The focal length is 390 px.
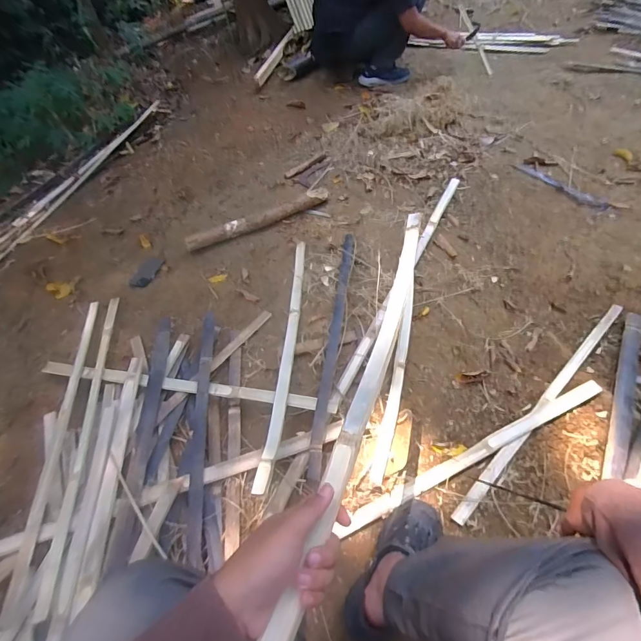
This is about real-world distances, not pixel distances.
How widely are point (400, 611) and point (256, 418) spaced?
553mm

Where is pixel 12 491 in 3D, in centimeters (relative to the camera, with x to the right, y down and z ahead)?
(-80.1, 44.4, 102.6)

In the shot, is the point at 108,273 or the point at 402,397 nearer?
the point at 402,397

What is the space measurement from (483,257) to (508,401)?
53.6 cm

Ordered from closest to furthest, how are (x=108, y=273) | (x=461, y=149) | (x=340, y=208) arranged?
(x=108, y=273) → (x=340, y=208) → (x=461, y=149)

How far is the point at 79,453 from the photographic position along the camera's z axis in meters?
0.993

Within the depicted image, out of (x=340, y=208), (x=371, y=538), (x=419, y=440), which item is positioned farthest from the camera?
(x=340, y=208)

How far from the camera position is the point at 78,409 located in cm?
107.6

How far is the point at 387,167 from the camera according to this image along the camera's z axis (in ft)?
5.614

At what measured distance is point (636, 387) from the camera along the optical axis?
1088 millimetres

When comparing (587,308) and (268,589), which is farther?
(587,308)

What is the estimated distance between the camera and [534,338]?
120.7cm

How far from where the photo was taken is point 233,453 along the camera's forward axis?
0.989 metres

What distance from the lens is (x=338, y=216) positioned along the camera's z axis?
1.552m

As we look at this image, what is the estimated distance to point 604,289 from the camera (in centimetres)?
129.6

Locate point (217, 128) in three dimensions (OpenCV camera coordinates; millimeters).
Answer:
(-527, -984, 2023)

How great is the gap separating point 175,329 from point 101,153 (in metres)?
1.234

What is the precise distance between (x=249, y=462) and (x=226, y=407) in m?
0.183

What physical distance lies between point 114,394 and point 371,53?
2067 mm

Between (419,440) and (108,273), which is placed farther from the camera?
(108,273)

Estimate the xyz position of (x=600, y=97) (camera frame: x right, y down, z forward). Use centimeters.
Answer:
(145.3, -115.8, 205.0)

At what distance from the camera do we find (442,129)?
180.4 centimetres

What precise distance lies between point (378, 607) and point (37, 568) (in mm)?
719
